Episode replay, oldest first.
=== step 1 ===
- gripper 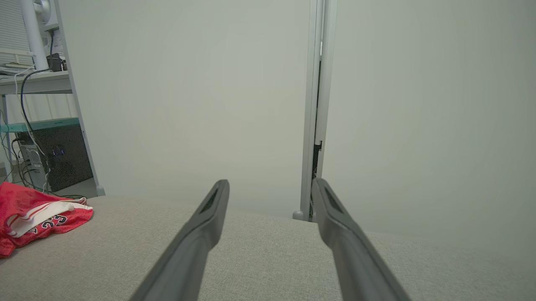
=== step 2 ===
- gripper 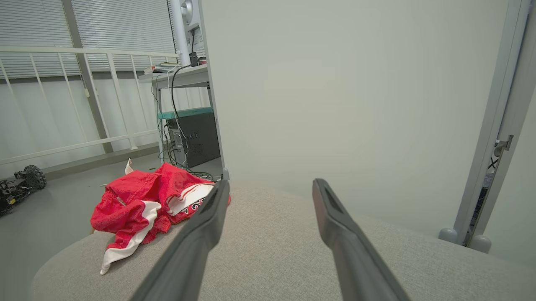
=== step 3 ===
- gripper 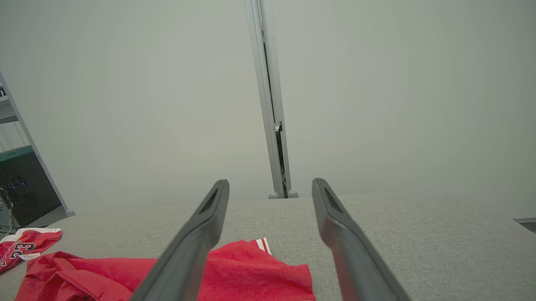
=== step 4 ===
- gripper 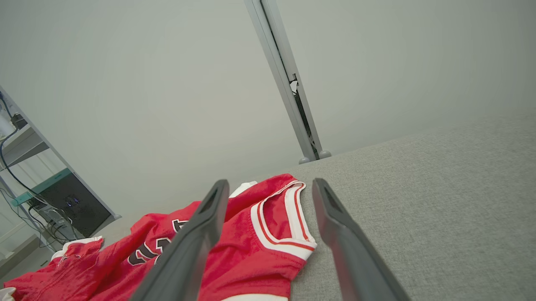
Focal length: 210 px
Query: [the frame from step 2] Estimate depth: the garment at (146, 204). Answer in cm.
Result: The camera is 34.7 cm from the garment at (146, 204).
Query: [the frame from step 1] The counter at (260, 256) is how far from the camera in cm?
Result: It's roughly 33.2 cm from the lens.
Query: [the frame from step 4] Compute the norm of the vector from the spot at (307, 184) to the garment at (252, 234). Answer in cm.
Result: About 12.0 cm.
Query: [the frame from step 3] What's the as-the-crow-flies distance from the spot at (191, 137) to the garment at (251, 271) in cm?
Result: Somewhere around 58.4 cm.
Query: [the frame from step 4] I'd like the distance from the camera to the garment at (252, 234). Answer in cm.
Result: The depth is 25.3 cm.
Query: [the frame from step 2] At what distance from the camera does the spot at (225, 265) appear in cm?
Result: Roughly 29.2 cm from the viewpoint.
